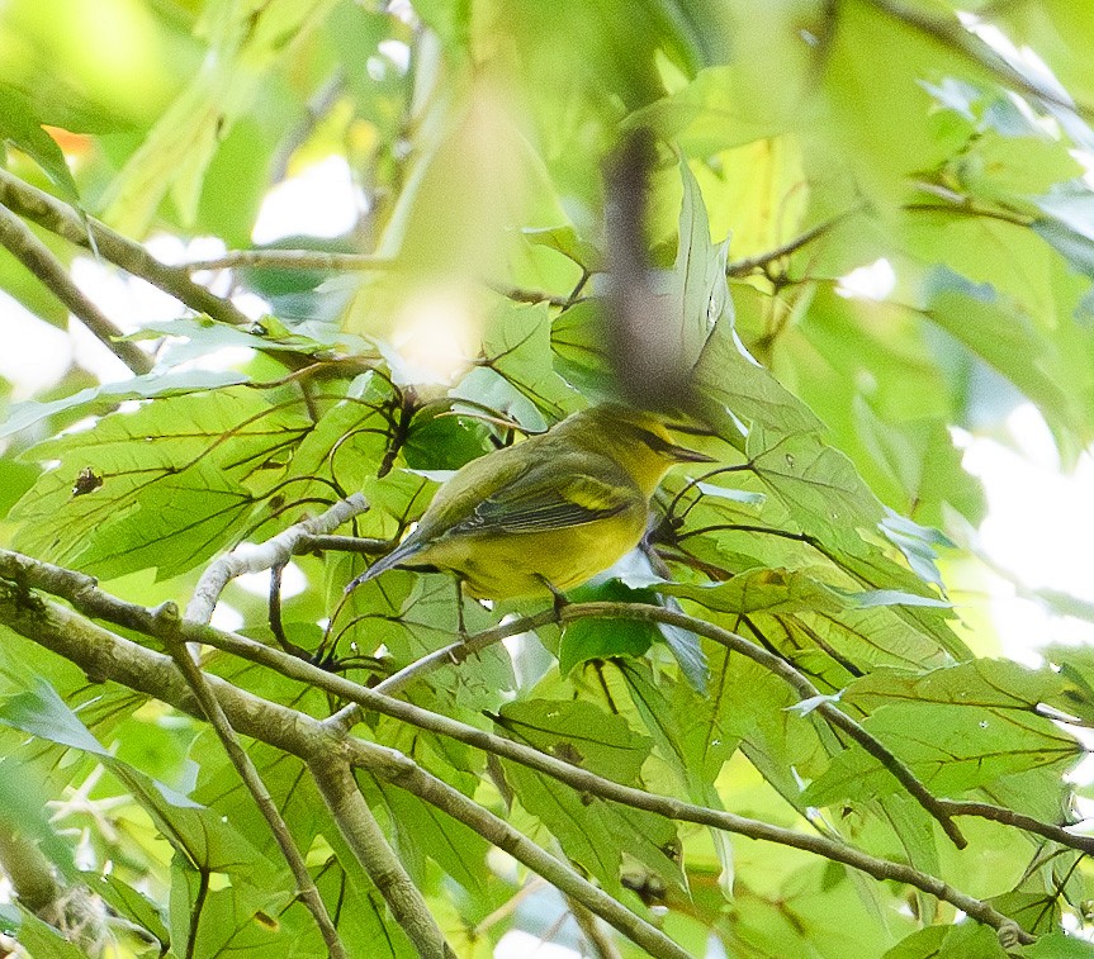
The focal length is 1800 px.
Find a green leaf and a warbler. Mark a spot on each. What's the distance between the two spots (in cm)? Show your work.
Green leaf: at (156, 482), depth ~ 50.5 cm
Warbler: at (544, 507), depth ~ 58.7 cm
Difference in the image plane ~ 10.9 cm
Depth difference = 58.7 - 50.5 = 8.2 cm
Straight-line distance = sqrt(difference in the image plane**2 + depth difference**2) = sqrt(10.9**2 + 8.2**2) = 13.6 cm
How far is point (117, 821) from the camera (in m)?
0.601
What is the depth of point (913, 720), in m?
0.437
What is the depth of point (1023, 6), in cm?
29.9
